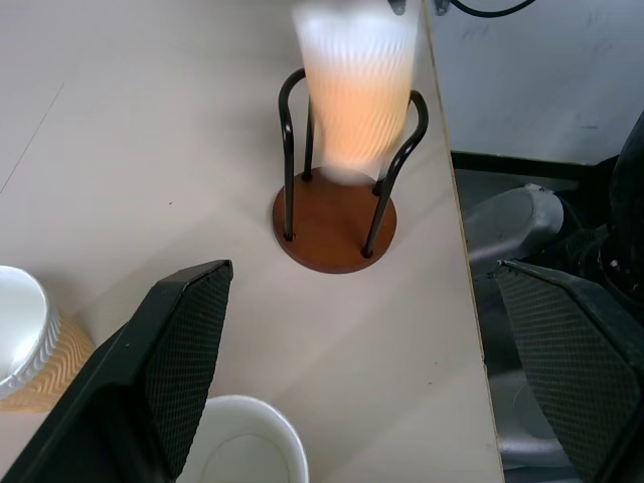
Say the depth of the surface at x=353, y=271. (Unit: m) Roughly is fine. Number only.
0.32
Could you estimate how far the holder at x=332, y=216 is from the camera (m)? Roughly is fine. Number only.
0.34
Check if the surface at x=541, y=273 is closer to camera than the surface at x=530, y=208.
yes
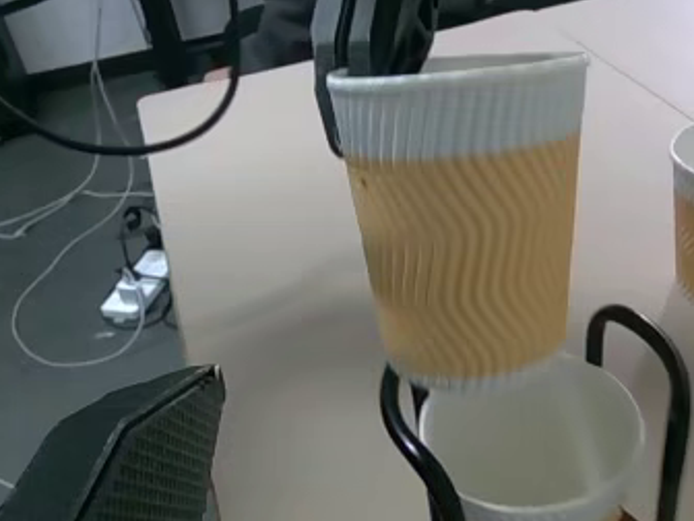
Say the depth of the paper cup at x=465, y=232. (Unit: m) Roughly is fine. Number only.
0.21
Could you estimate how far the surface at x=428, y=455 is from the camera (m)? Roughly is fine. Number only.
0.23
Check if the surface at x=540, y=323 is closer to camera than the surface at x=672, y=457.
yes
